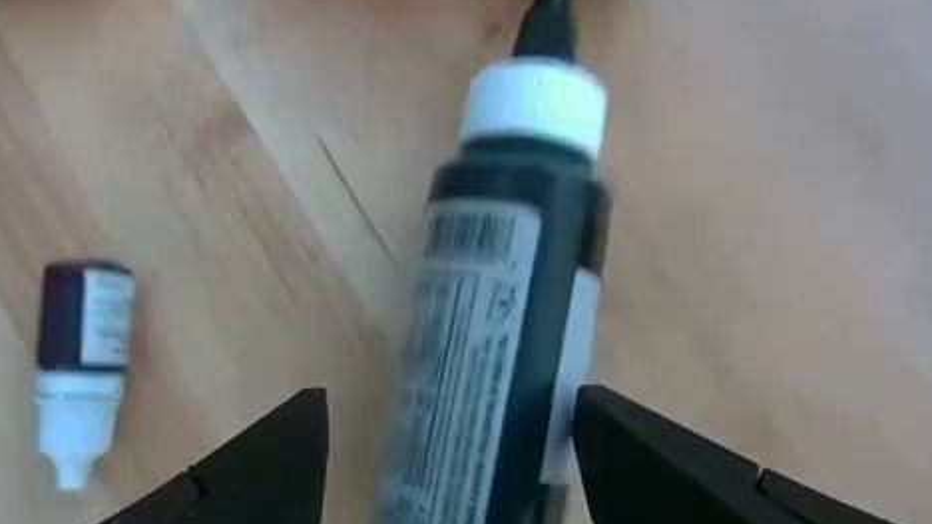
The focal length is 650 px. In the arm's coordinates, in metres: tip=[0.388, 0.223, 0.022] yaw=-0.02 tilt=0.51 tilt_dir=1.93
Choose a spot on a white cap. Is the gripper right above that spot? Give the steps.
White cap: pixel (534, 106)
Where the gripper would land: (466, 427)
Error right in the picture ≈ 0.012 m
Error up in the picture ≈ 0.057 m
Picture right, in the arm's axes = (cos(yaw), sin(yaw)) = (cos(-0.02), sin(-0.02)) = (1.000, -0.020)
Picture up, in the arm's axes = (-sin(yaw), cos(yaw)) = (0.020, 1.000)
Move = error right * picture right + error up * picture up = 0.012 * (1.000, -0.020) + 0.057 * (0.020, 1.000) = (0.013, 0.057) m
Goal = tip + move = (0.388, 0.223) + (0.013, 0.057) = (0.401, 0.280) m
Distance to move = sqrt(0.013^2 + 0.057^2) = 0.058 m
Lined up (within 0.02 m)? 0.058 >= 0.02, so no
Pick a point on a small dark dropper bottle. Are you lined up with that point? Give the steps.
Small dark dropper bottle: pixel (78, 359)
Where the gripper would land: (466, 427)
Error right in the picture ≈ -0.082 m
Error up in the picture ≈ 0.012 m
Picture right, in the arm's axes = (cos(yaw), sin(yaw)) = (cos(-0.02), sin(-0.02)) = (1.000, -0.020)
Picture up, in the arm's axes = (-sin(yaw), cos(yaw)) = (0.020, 1.000)
Move = error right * picture right + error up * picture up = -0.082 * (1.000, -0.020) + 0.012 * (0.020, 1.000) = (-0.082, 0.014) m
Goal = tip + move = (0.388, 0.223) + (-0.082, 0.014) = (0.306, 0.237) m
Distance to move = sqrt((-0.082)^2 + 0.014^2) = 0.083 m
Lined up (within 0.02 m)? 0.083 >= 0.02, so no
